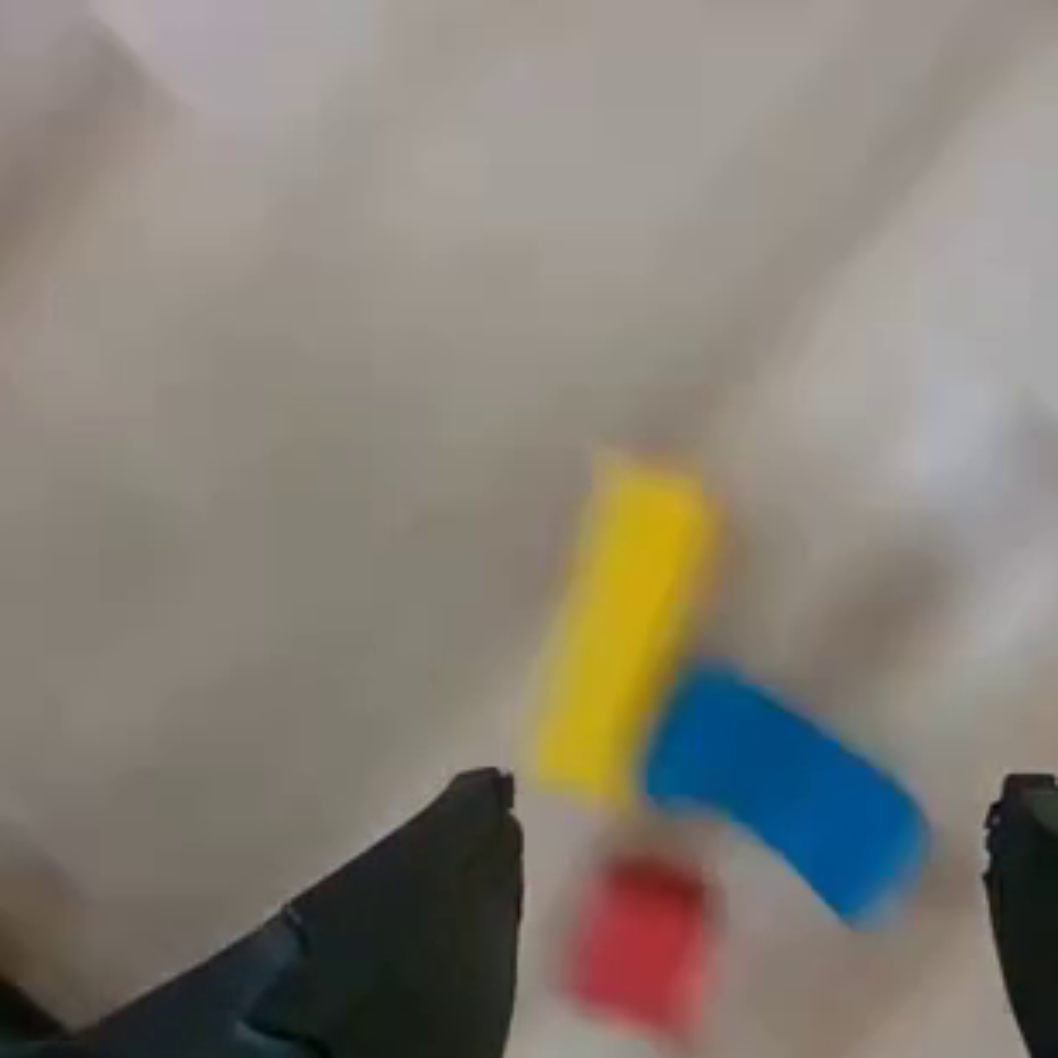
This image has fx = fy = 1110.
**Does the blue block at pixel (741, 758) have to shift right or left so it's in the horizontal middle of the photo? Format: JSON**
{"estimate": "left"}

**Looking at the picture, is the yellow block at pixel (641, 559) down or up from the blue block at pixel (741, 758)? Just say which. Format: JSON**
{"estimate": "up"}

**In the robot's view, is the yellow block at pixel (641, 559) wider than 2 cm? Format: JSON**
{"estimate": true}

